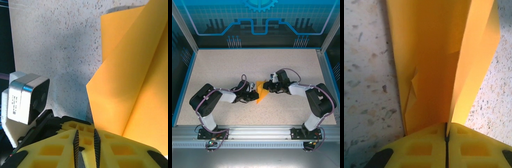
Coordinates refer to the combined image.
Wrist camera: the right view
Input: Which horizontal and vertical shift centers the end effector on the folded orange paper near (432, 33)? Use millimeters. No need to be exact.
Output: 8 millimetres to the left and 52 millimetres up.
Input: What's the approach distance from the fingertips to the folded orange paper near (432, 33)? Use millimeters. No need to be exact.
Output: 17 millimetres.
